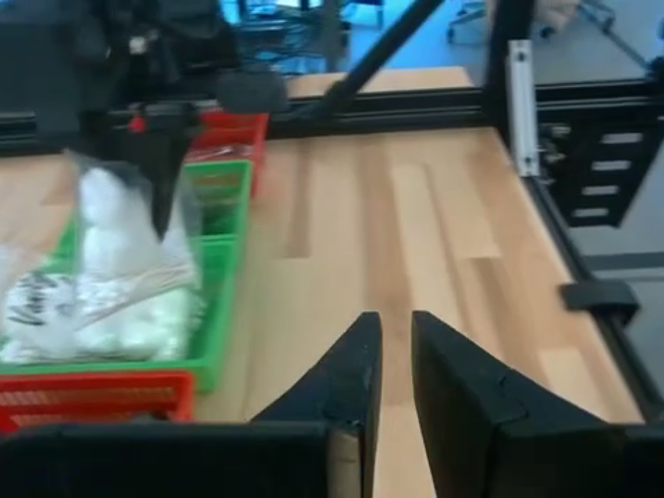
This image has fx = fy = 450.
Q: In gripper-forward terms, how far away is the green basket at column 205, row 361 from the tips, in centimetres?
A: 14.5 cm
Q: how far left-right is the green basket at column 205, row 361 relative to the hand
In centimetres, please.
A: Left 10.8 cm
